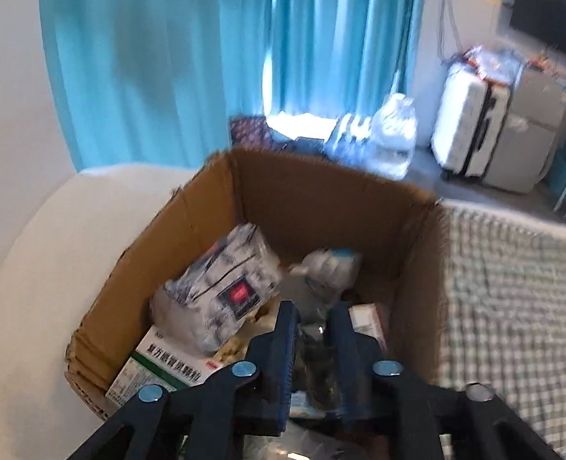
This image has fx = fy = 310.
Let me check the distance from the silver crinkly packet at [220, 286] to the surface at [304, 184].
Around 130 mm.
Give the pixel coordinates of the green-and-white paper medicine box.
[161, 365]
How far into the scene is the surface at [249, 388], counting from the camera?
Around 72 mm.
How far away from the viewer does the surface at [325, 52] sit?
Its depth is about 1667 mm.
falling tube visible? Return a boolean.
False
